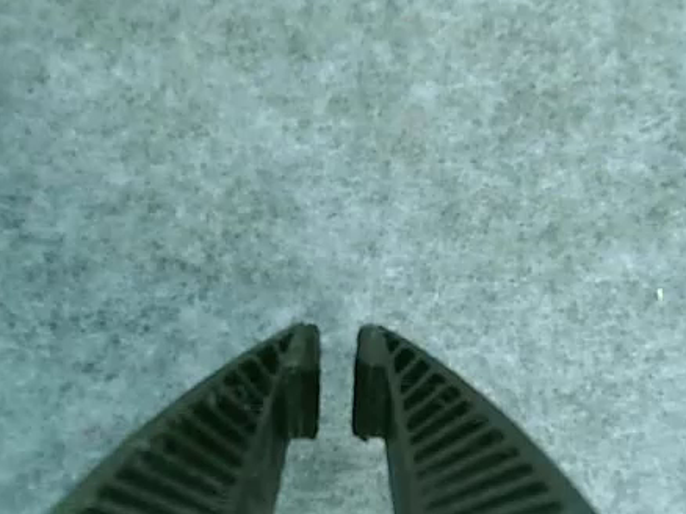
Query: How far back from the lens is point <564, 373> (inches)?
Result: 5.3 in
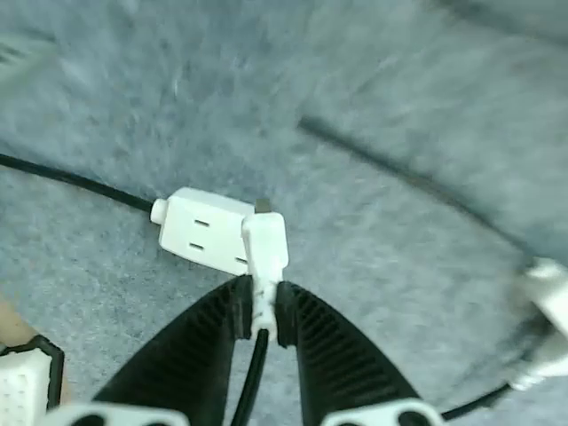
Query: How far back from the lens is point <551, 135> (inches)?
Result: 7.1 in
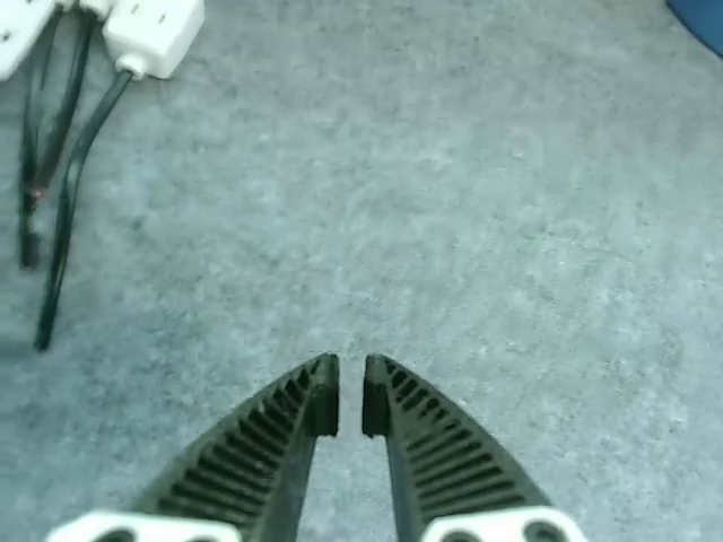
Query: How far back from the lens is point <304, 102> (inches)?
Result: 9.8 in
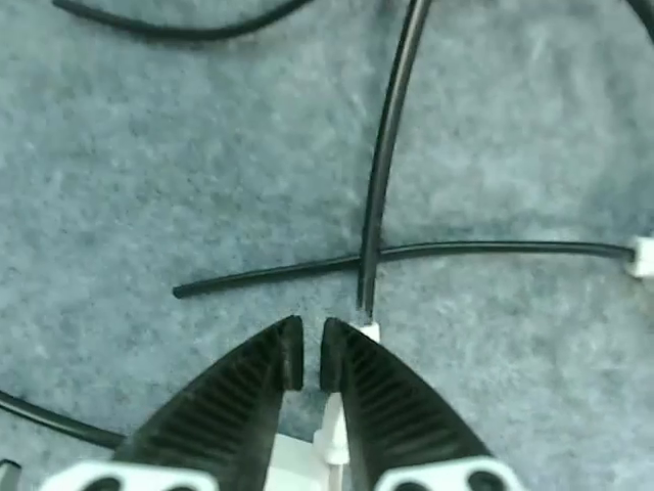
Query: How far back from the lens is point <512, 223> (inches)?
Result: 5.1 in
